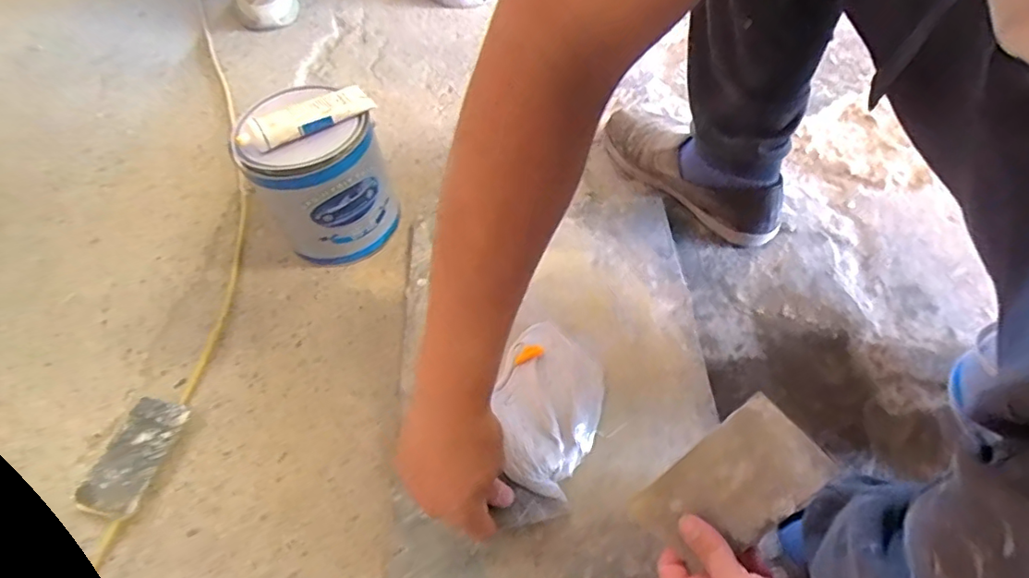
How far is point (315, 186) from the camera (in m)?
0.576
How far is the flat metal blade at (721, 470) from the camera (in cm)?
40.6
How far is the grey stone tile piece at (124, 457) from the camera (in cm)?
54.5
